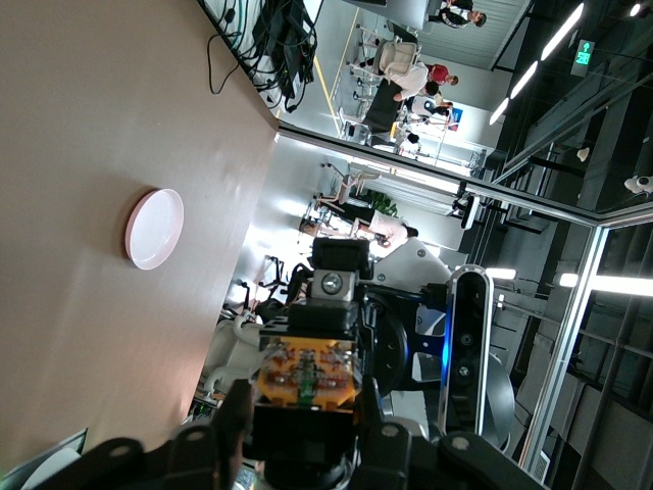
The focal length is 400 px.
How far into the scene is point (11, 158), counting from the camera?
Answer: 51.2 cm
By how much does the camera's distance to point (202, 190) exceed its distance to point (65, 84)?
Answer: 48.7 cm
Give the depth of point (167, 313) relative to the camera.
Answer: 107.4 cm
